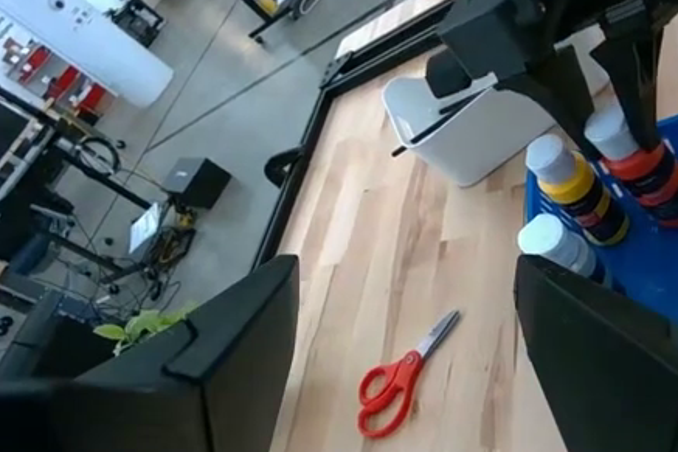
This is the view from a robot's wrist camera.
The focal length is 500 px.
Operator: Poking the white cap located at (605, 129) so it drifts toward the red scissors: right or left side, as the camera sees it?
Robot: Right
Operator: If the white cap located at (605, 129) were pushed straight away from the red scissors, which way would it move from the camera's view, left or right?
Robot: Right
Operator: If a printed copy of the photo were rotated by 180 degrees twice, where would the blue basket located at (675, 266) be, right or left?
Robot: Right
